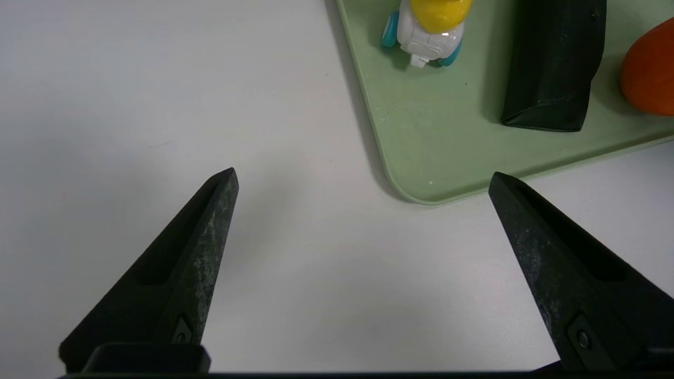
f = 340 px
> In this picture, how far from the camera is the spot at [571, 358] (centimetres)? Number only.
8.0
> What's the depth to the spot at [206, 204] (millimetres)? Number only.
100
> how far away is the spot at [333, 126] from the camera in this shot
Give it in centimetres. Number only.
25.5
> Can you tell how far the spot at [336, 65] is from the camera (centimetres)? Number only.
26.1
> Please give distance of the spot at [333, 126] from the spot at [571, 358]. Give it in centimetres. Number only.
20.5
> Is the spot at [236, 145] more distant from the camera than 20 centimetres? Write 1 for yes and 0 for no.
1
